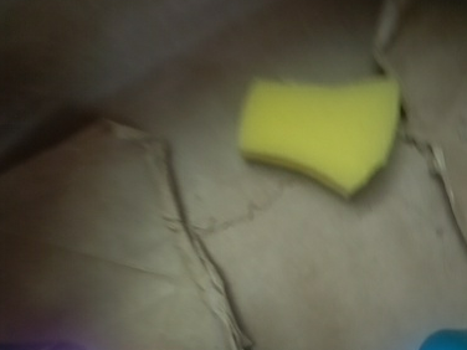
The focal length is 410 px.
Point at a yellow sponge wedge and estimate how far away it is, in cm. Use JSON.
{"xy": [324, 133], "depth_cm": 17.4}
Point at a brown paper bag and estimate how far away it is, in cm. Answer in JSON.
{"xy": [52, 245], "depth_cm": 18.8}
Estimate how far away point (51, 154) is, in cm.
19.2
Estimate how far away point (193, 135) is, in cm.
19.9
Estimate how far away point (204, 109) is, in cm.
20.1
